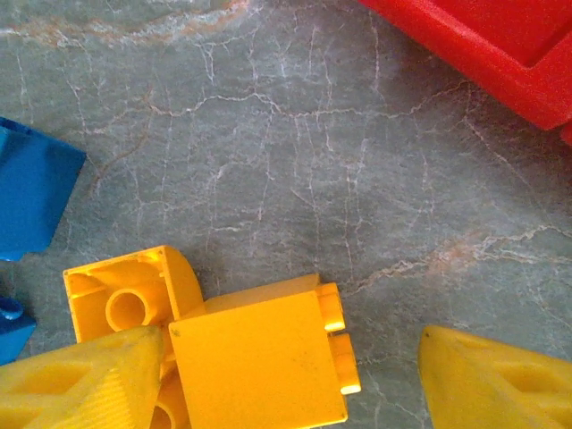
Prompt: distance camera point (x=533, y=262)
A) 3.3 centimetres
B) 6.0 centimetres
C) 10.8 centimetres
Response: C

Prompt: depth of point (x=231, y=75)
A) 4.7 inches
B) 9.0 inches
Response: A

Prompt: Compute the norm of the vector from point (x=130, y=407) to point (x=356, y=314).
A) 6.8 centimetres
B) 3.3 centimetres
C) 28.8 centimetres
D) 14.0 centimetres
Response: A

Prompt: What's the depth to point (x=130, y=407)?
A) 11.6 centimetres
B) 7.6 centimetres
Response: B

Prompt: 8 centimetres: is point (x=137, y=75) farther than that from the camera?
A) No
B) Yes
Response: B

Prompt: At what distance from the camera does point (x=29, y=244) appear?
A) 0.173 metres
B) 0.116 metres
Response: B

